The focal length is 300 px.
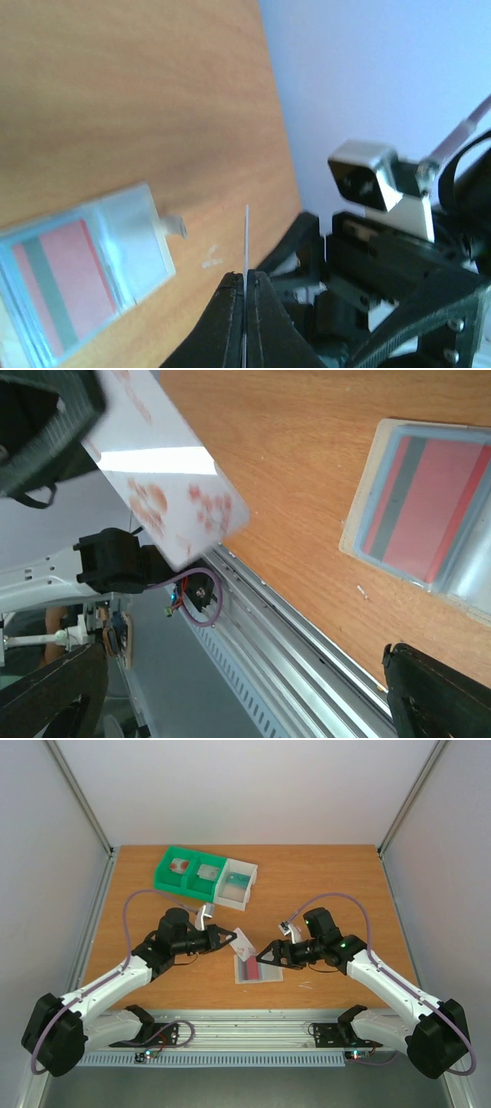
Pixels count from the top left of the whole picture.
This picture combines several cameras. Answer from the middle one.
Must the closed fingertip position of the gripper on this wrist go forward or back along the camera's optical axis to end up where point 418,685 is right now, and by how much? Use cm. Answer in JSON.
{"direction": "back", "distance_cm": 2.0}

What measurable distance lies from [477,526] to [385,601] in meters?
0.08

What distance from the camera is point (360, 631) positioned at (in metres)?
0.24

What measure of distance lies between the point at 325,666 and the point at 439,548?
0.508 feet

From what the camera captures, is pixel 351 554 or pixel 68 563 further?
pixel 68 563

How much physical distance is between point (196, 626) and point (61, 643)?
44.87 inches

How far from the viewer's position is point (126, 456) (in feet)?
0.38

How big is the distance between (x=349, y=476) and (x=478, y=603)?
128 mm

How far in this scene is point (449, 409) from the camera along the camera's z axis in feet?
0.61

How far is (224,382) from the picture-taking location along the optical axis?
38.7 cm

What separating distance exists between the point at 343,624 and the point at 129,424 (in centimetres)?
22.4

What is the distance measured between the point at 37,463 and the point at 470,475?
0.23m

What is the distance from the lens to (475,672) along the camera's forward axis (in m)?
0.18

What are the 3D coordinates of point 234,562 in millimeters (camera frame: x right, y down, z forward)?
(-12, 15, 408)

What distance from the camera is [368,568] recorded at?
23.7cm

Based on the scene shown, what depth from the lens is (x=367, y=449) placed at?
232mm

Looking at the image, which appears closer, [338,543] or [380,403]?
[380,403]

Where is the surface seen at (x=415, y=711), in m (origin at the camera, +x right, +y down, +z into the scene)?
(0.047, 0.043, 0.080)

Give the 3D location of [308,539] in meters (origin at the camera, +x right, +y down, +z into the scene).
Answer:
(0.062, -0.011, 0.286)

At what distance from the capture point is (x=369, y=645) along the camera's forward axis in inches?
9.43

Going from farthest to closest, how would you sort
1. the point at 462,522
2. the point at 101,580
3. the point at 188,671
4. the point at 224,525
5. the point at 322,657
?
the point at 188,671
the point at 101,580
the point at 322,657
the point at 462,522
the point at 224,525

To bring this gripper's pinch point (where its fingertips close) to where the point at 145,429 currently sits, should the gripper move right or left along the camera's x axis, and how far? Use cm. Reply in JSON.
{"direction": "left", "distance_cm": 3.6}

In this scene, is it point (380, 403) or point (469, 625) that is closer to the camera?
point (469, 625)

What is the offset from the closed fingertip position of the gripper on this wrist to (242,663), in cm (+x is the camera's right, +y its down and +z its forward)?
(-0.1, 10.8, 28.4)

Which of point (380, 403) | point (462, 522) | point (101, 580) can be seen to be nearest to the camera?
point (462, 522)

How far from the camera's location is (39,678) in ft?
0.23

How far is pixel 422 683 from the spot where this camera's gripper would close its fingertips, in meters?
0.05
